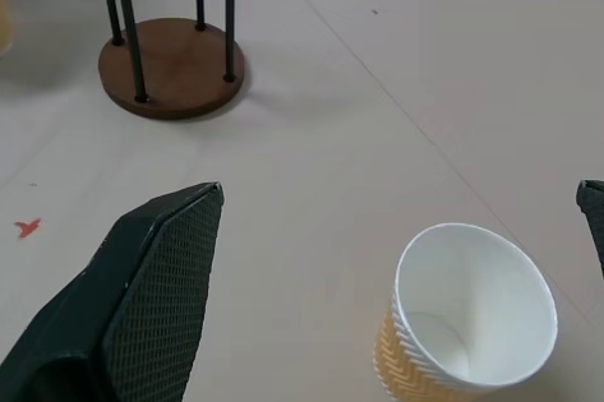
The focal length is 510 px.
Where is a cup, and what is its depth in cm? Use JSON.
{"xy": [469, 329], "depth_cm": 27.2}
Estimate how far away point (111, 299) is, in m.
0.06
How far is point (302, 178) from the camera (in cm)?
33.9
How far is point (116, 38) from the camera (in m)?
0.37
